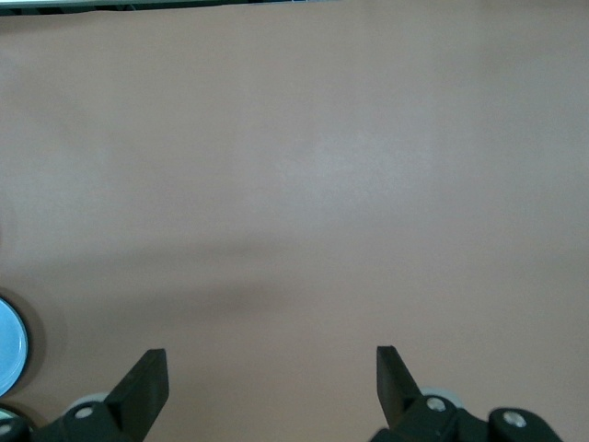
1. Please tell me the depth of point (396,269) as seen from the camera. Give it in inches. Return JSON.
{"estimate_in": 23.6}
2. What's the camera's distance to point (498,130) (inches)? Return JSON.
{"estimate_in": 23.2}
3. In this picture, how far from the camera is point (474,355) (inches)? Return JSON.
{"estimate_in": 24.0}
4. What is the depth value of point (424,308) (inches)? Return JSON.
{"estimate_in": 23.8}
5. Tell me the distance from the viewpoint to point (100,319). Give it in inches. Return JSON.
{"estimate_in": 23.6}
